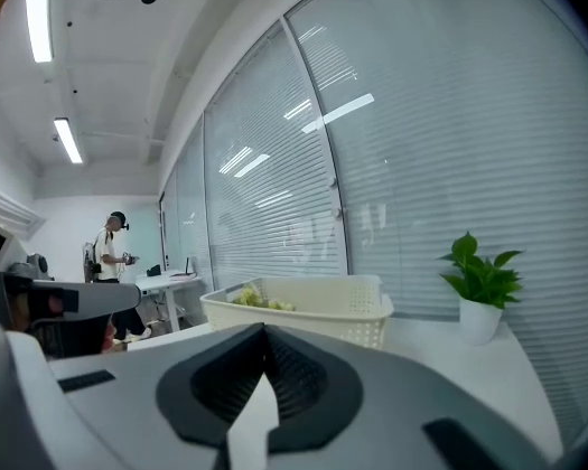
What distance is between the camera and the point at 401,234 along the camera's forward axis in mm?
448

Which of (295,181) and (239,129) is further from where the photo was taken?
(239,129)

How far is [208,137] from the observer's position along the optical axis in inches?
48.71

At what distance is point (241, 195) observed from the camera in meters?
0.93

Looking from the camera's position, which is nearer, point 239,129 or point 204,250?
point 239,129

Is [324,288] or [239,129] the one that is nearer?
[324,288]

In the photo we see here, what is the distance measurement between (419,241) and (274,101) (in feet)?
2.83

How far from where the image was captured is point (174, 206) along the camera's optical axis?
2.13m

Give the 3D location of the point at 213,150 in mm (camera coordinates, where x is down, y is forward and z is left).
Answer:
(-682, 1172, 620)

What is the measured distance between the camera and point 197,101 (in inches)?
55.56

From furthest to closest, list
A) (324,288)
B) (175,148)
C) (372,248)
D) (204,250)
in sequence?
(175,148)
(204,250)
(372,248)
(324,288)

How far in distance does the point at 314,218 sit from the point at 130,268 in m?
4.16

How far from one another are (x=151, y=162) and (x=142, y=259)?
7.817ft

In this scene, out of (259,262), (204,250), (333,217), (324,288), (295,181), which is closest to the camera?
(324,288)

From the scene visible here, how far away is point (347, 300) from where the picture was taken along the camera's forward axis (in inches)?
16.57

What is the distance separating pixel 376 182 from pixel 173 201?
2.75m

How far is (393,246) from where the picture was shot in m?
0.46

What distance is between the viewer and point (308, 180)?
24.98 inches

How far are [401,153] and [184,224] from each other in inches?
81.86

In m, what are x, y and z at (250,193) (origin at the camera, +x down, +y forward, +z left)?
(-0.228, 0.872, 0.230)

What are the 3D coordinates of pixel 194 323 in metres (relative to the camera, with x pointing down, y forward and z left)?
(1.162, 1.789, 1.271)

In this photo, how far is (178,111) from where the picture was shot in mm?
1991

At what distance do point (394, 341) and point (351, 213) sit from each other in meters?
0.38
